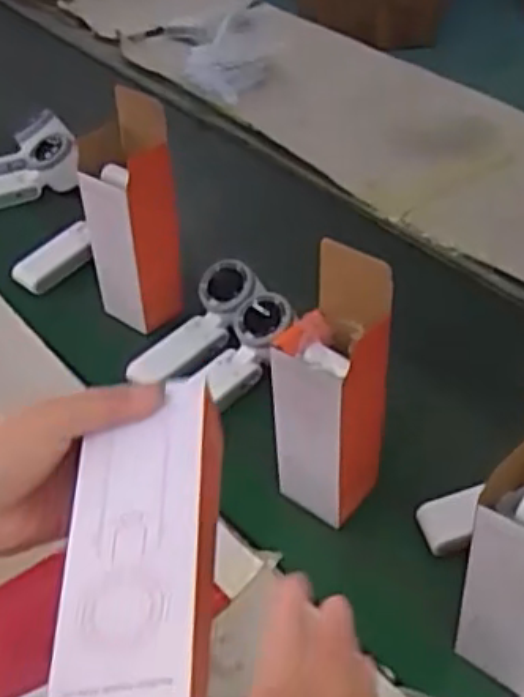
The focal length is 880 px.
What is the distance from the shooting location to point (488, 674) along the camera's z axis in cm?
63.3

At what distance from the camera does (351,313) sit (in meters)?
0.643

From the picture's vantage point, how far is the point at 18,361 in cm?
84.4

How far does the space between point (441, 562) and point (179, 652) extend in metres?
0.362

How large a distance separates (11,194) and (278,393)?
579 mm

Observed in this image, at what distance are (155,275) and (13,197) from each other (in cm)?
29.1

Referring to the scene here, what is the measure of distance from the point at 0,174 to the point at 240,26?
0.456 metres

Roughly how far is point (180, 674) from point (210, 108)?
98.0 cm

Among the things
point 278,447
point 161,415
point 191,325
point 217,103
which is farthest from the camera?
point 217,103

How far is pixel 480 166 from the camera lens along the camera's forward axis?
109.8 cm

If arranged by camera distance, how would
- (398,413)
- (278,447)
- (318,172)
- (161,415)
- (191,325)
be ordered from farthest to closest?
1. (318,172)
2. (191,325)
3. (398,413)
4. (278,447)
5. (161,415)

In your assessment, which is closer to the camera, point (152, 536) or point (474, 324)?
point (152, 536)

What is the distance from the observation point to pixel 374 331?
24.95 inches

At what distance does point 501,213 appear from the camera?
3.611 feet

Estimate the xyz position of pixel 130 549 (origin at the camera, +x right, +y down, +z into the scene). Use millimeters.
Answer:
(-60, 92, 420)

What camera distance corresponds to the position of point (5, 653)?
0.655 meters

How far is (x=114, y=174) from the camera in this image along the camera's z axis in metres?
0.830

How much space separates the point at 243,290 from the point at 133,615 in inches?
20.05

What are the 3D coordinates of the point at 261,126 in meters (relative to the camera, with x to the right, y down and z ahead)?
(-0.001, -0.297, 1.166)

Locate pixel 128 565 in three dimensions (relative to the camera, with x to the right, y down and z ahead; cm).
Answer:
(-6.0, 9.8, 41.6)

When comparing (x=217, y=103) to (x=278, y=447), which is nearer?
(x=278, y=447)

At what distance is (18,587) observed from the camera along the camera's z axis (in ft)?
2.242
